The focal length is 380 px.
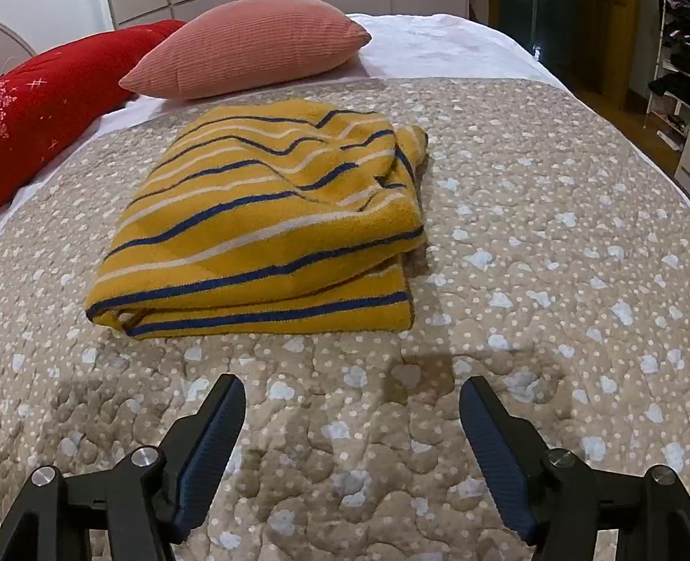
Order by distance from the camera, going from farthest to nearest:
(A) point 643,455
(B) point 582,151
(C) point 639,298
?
(B) point 582,151 > (C) point 639,298 > (A) point 643,455

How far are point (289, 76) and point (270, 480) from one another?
0.592 m

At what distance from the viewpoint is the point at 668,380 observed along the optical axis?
153mm

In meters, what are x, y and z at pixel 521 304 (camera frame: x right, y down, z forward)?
(0.102, 0.014, 0.203)

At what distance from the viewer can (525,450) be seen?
0.076 meters

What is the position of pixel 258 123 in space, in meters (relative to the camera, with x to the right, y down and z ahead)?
(-0.067, -0.121, 0.271)

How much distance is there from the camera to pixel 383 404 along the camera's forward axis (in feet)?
0.569

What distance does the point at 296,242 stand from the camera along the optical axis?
0.601ft

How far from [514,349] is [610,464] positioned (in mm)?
81

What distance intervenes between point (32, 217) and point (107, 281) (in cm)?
33.5

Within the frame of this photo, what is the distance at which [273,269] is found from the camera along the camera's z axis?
19.4 centimetres

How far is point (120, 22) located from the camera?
5.353ft

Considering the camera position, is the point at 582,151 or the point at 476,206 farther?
the point at 582,151

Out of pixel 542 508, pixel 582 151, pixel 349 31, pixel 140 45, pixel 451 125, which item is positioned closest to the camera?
pixel 542 508

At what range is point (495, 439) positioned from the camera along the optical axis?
85 millimetres

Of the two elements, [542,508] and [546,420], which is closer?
[542,508]

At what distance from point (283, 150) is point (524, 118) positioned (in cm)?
31.2

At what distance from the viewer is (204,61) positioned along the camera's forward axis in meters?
0.501

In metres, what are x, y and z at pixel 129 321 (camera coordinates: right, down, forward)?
(-0.132, 0.025, 0.205)

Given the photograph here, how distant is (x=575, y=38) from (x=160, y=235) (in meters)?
3.321

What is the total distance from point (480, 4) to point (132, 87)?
2.532 meters

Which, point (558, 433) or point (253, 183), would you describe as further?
point (253, 183)

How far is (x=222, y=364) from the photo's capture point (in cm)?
19.5
